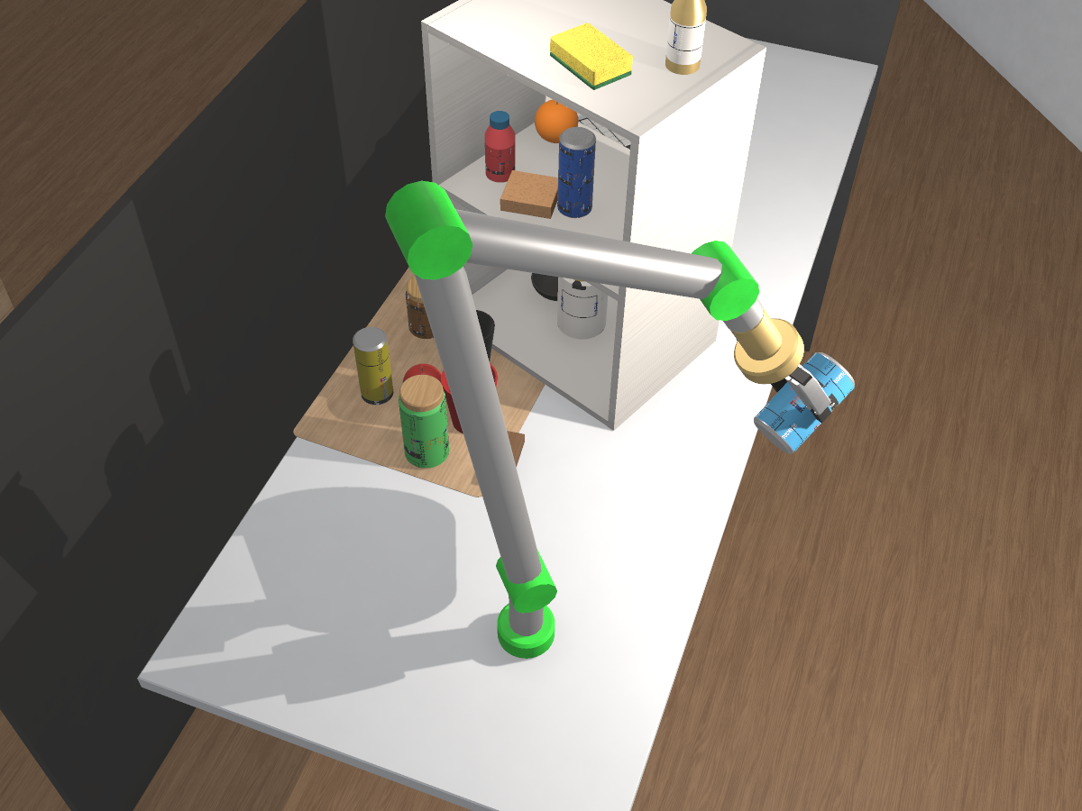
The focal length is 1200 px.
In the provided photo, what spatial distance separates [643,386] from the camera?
75.71 inches

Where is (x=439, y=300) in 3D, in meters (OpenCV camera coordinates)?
(-0.094, -0.098, 1.121)

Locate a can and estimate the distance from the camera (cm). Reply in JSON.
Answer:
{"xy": [576, 172], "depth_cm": 175.2}

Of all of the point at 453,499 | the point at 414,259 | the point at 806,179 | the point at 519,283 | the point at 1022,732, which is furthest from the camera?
the point at 1022,732

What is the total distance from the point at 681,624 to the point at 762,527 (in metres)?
1.26

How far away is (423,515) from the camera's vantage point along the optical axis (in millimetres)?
1814

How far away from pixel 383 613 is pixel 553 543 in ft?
0.88

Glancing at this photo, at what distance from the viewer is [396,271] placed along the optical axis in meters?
2.99

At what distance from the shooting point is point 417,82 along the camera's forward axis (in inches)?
109.84

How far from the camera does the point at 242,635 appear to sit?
1676mm

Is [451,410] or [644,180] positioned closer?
[644,180]

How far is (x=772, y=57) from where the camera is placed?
2.64 meters

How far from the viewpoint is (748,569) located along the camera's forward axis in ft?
9.27

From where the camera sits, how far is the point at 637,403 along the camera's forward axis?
1.94 meters

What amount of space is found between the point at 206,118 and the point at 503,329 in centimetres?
60.4

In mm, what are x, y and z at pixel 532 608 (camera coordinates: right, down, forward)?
(-11, 265, 1570)

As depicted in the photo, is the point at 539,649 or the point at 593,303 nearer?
the point at 539,649

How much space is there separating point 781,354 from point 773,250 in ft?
2.79
